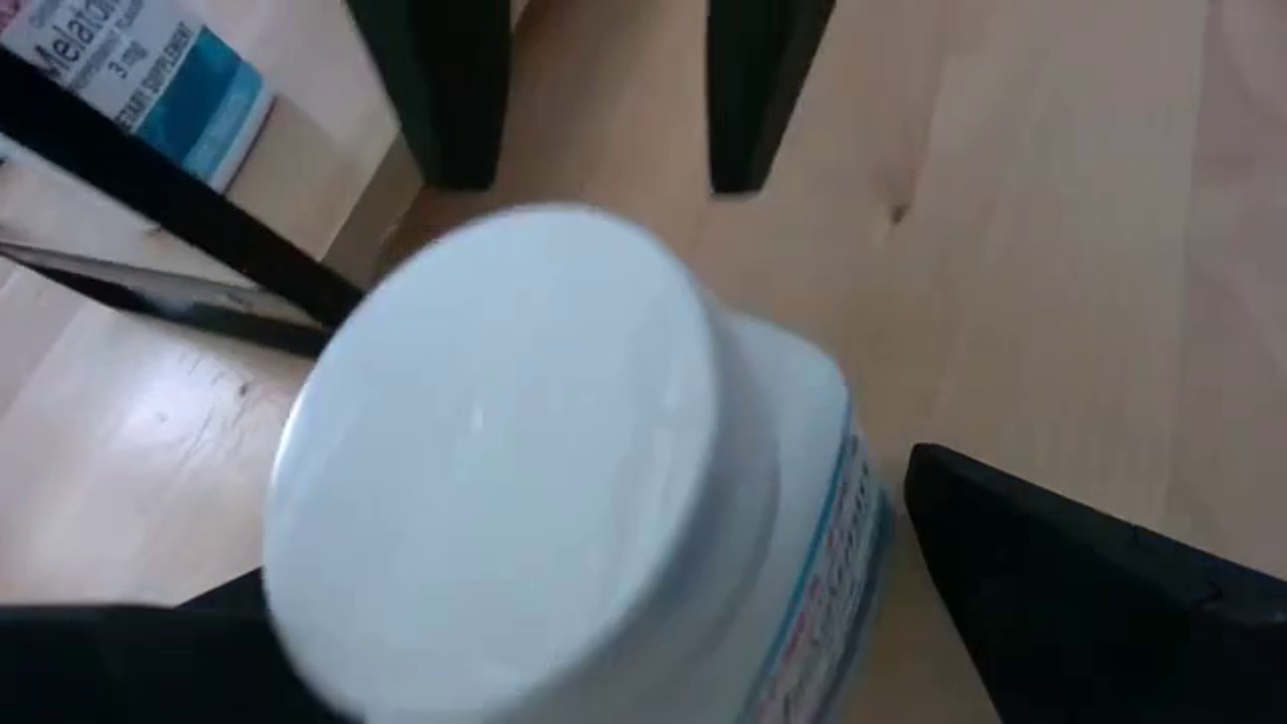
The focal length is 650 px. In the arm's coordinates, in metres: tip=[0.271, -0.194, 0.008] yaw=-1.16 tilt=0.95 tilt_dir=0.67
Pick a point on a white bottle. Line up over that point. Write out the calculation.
White bottle: at (574, 546)
Where the gripper would land: (709, 482)
Error right in the image ≈ 0.005 m, ignoring height (the point only appears left of the landing spot because of the viewpoint)
Error up in the image ≈ -0.027 m
Image right, in the arm's axes = (cos(yaw), sin(yaw)) = (cos(-1.16), sin(-1.16)) = (0.399, -0.917)
Image up, in the arm's axes = (-sin(yaw), cos(yaw)) = (0.917, 0.399)
Move = error right · image right + error up · image up = 0.005 · (0.399, -0.917) + (-0.027) · (0.917, 0.399) = (-0.023, -0.015) m
Goal = tip + move = (0.271, -0.194) + (-0.023, -0.015) = (0.248, -0.209) m
Distance to move = √((-0.023)² + (-0.015)²) = 0.027 m
Lined up to begin with (within 0.02 m)? 0.027 ≥ 0.02, so no
